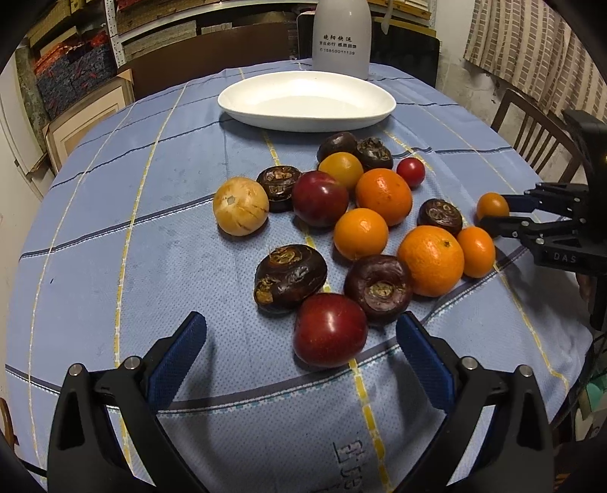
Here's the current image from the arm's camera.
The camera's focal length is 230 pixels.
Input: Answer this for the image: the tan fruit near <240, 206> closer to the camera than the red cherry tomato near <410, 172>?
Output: Yep
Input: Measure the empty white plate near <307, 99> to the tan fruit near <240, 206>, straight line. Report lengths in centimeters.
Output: 27.7 centimetres
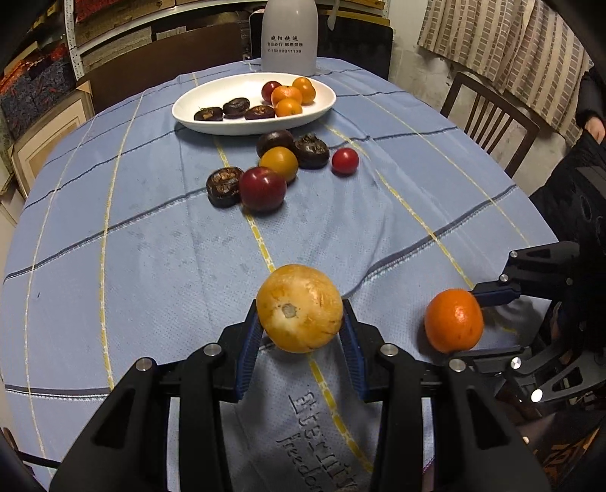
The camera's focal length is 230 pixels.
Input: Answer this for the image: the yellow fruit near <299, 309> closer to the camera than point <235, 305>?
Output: Yep
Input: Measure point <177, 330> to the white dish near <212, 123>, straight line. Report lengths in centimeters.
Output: 22.0 centimetres
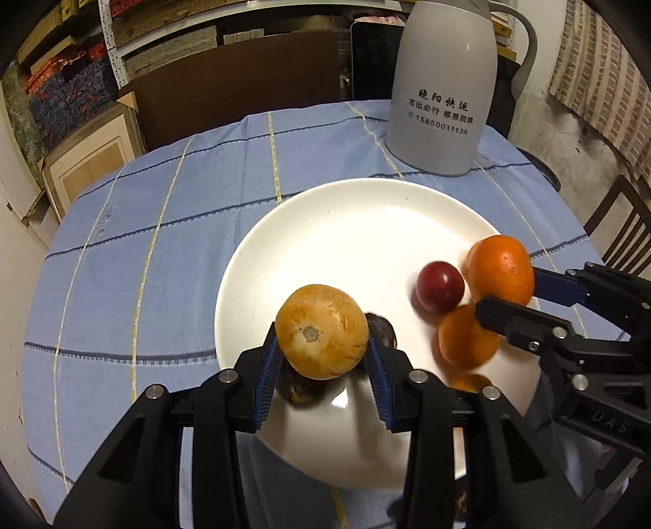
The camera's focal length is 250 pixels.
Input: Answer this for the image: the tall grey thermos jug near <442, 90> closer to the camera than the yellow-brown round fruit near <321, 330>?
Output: Nope
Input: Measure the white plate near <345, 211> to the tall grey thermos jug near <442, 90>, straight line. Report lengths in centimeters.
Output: 18.6 centimetres
